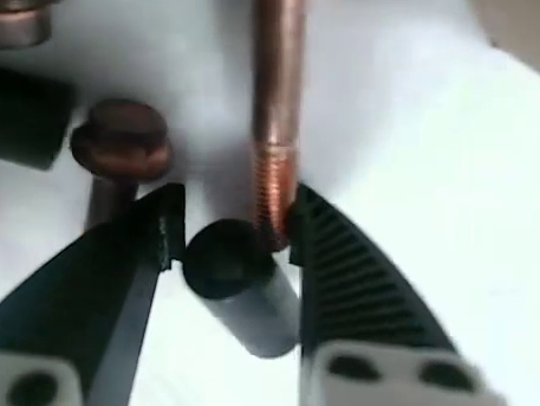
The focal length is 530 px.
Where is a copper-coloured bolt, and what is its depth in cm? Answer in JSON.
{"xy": [122, 145], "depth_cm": 10.6}
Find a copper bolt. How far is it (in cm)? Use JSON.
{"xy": [6, 4], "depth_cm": 9.4}
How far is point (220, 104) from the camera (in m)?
0.115
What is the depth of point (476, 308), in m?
0.137
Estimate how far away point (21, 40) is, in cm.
9.9
